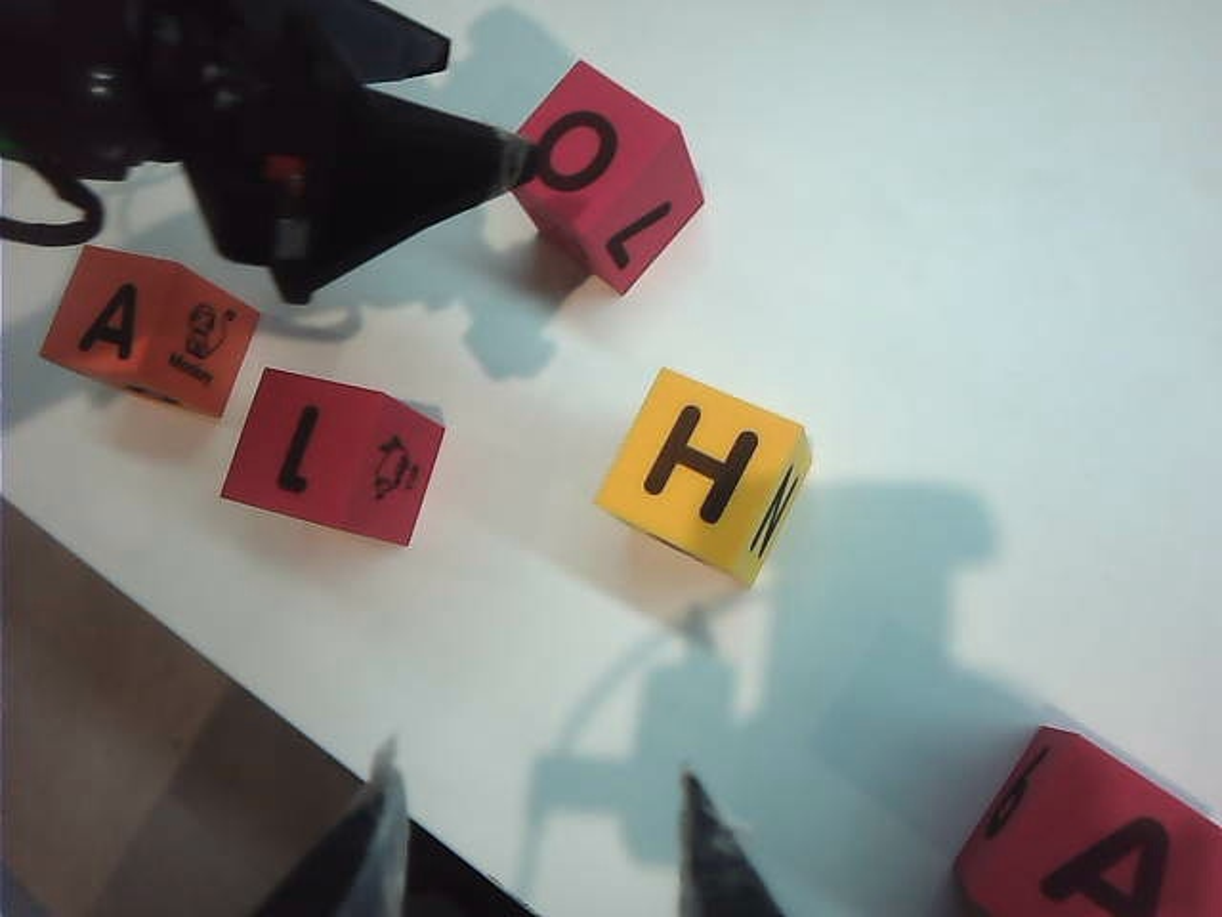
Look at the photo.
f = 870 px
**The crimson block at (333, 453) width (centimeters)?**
My estimate is 4.9 centimeters.

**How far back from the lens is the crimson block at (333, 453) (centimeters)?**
That's 30.4 centimeters.

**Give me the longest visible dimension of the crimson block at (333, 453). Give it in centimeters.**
Looks like 6.9 centimeters.

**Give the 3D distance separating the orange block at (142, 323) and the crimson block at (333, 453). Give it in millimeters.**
It's about 106 millimeters.

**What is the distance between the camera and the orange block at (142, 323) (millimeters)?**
About 340 millimeters from the camera.

